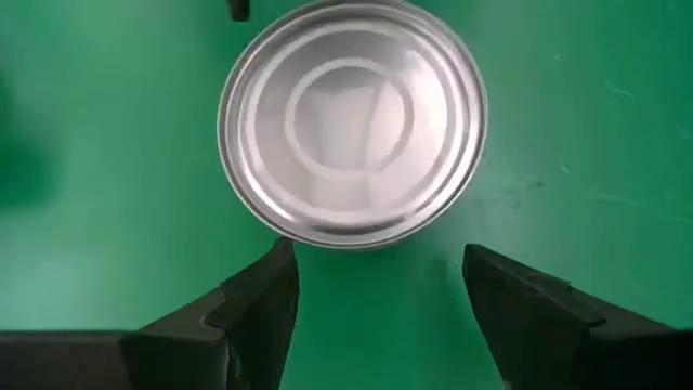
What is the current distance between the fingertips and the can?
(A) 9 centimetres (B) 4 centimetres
B
